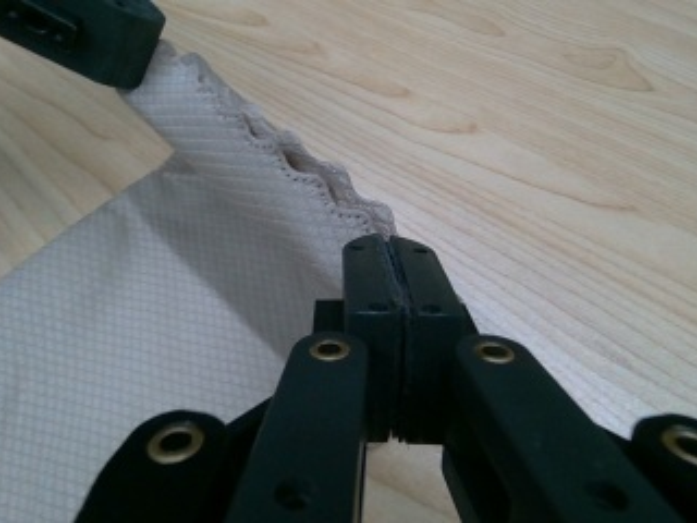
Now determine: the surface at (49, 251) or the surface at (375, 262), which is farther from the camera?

The surface at (49, 251).

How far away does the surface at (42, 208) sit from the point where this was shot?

18.2 centimetres.

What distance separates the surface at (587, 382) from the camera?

13.9 centimetres.

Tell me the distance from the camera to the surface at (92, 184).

18.6 centimetres.

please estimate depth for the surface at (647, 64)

20.2 centimetres.

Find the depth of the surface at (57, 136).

20.0 centimetres.

